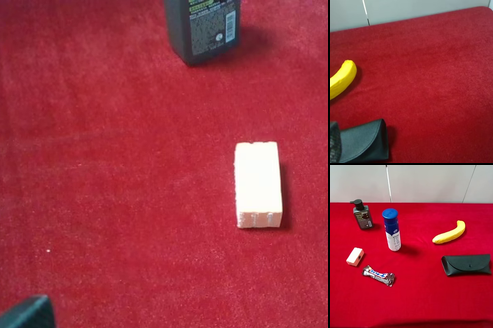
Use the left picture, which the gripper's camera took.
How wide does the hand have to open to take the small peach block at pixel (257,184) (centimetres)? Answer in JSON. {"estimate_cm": 3.5}
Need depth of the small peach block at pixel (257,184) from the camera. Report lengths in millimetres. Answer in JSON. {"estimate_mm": 391}
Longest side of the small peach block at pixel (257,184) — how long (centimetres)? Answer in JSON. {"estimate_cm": 7.0}
